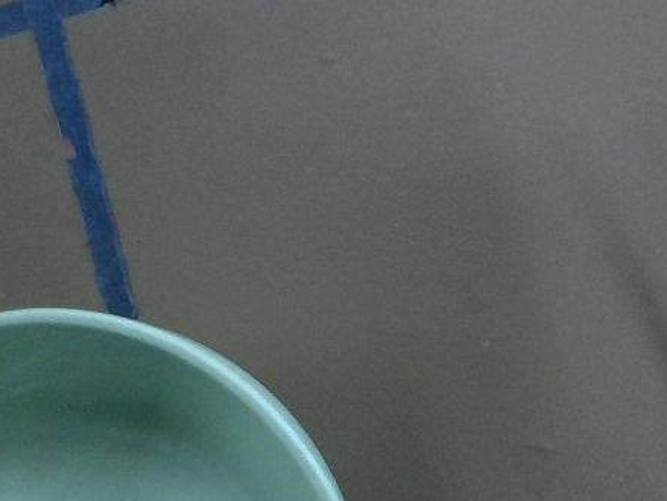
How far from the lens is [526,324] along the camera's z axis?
0.204 metres

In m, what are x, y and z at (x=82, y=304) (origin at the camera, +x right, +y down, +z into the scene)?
(-0.077, 0.017, 0.213)

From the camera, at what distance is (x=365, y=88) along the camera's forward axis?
204 mm

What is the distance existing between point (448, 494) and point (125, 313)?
0.355 ft

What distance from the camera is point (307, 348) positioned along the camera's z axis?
0.672 ft

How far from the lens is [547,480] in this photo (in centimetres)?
20.4

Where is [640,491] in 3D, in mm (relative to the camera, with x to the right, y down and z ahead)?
(86, 68, 203)

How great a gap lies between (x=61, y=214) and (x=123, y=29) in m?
0.060

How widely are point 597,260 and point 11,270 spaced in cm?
17.3

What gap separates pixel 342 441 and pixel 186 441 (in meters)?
0.045

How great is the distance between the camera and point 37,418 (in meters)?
0.190

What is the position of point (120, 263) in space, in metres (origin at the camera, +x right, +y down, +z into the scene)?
(-0.064, 0.004, 0.210)

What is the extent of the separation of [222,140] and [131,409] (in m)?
0.081

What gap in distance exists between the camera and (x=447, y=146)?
0.664ft

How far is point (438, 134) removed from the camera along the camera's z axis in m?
0.203

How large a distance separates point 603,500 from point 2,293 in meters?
0.189

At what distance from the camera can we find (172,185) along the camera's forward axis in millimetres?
207

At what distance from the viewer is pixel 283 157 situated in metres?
0.205
